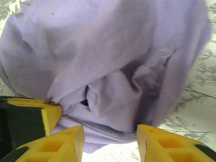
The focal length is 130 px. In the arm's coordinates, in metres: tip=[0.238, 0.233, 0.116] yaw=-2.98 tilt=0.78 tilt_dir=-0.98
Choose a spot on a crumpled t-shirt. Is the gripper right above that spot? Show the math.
Crumpled t-shirt: at (101, 50)
Going straight down, the gripper lands at: (132, 124)
Offset right in the image ≈ -0.021 m
Offset up in the image ≈ 0.081 m
Image right, in the arm's axes = (cos(yaw), sin(yaw)) = (cos(-2.98), sin(-2.98)) = (-0.987, -0.161)
Image up, in the arm's axes = (-sin(yaw), cos(yaw)) = (0.161, -0.987)
Move = offset right · image right + offset up · image up = -0.021 · (-0.987, -0.161) + 0.081 · (0.161, -0.987) = (0.034, -0.077) m
Goal = tip + move = (0.238, 0.233) + (0.034, -0.077) = (0.272, 0.156) m
Distance to move = √(0.034² + (-0.077)²) = 0.084 m
Lined up (within 0.02 m)? 0.084 ≥ 0.02, so no
